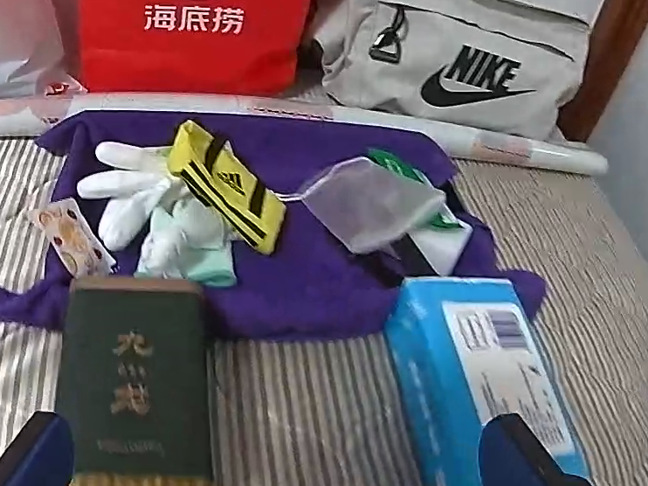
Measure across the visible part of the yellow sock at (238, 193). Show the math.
True size ≈ 10.6 cm
Edge pixels: (175, 136), (281, 231)
Apparent size = √((281 − 175)² + (231 − 136)²) = 142 px
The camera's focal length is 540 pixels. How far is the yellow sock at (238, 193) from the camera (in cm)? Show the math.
Depth = focal length × true size / apparent size = 540 × 10.6 / 142 = 40.3 cm
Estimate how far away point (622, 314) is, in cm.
46.2
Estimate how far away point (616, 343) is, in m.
0.43
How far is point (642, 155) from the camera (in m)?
0.65
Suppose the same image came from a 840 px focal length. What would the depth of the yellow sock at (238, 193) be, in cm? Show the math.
Depth = focal length × true size / apparent size = 840 × 10.6 / 142 = 62.7 cm
